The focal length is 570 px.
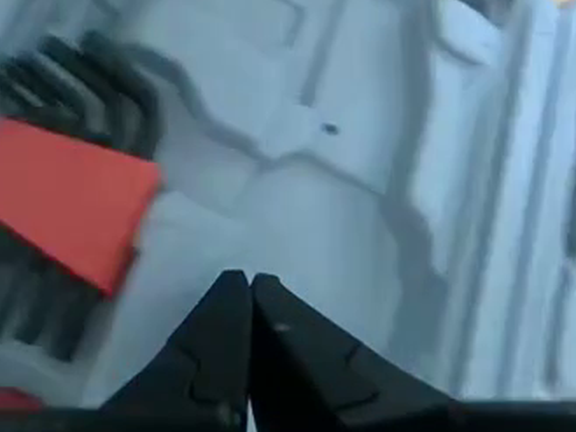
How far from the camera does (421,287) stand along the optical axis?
0.144 metres

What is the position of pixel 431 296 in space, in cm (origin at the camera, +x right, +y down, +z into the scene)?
(3.3, 1.9, 14.2)

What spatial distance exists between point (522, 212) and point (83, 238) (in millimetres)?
106

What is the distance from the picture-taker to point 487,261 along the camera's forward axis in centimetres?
14.0

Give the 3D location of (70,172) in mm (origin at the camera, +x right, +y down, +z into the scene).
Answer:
(-41, -8, 103)

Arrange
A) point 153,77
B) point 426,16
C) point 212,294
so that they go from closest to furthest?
point 212,294, point 153,77, point 426,16

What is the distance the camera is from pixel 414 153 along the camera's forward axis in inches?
5.74

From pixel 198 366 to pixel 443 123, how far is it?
0.343 ft

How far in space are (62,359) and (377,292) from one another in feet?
0.251

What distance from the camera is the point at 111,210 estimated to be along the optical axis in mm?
106

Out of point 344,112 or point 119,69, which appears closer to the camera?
point 119,69

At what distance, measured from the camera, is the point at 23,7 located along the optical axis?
0.340 feet

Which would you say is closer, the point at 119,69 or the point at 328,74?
the point at 119,69

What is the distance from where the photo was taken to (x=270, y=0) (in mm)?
140

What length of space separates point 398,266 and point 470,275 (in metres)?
0.016

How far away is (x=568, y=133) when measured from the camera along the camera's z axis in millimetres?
162

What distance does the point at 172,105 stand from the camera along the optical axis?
12.5cm

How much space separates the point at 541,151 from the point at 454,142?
0.025 meters

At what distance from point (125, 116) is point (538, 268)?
0.104 m

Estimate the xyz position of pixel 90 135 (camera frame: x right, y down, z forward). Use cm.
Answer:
(-3.9, -1.6, 10.8)

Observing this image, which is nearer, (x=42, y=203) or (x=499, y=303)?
(x=42, y=203)

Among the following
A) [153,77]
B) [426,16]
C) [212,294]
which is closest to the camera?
[212,294]

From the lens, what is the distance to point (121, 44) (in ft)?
0.386
